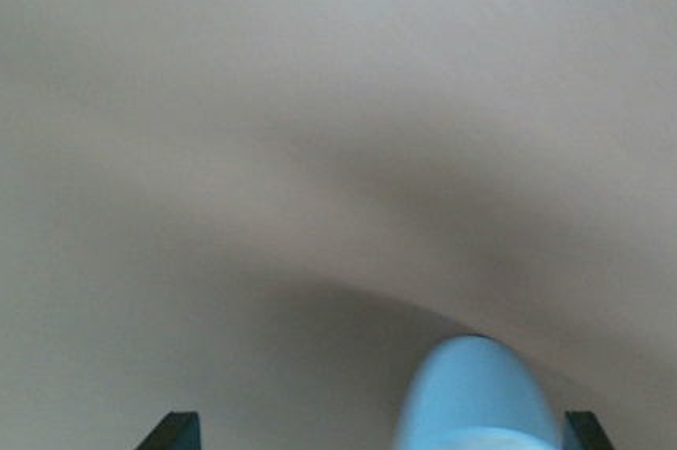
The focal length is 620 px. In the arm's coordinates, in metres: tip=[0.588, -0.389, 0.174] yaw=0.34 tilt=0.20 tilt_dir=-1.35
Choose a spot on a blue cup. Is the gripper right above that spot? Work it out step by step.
Blue cup: pixel (474, 398)
Where the gripper would land: (410, 212)
Offset right in the image ≈ 0.031 m
Offset up in the image ≈ -0.061 m
Image right, in the arm's axes = (cos(yaw), sin(yaw)) = (cos(0.34), sin(0.34)) = (0.943, 0.333)
Image up, in the arm's axes = (-sin(yaw), cos(yaw)) = (-0.333, 0.943)
Move = offset right × image right + offset up × image up = 0.031 × (0.943, 0.333) + (-0.061) × (-0.333, 0.943) = (0.050, -0.047) m
New position = tip + move = (0.588, -0.389) + (0.050, -0.047) = (0.638, -0.436) m
Distance to move = √(0.050² + (-0.047)²) = 0.069 m
Lined up (within 0.02 m)? 0.069 ≥ 0.02, so no
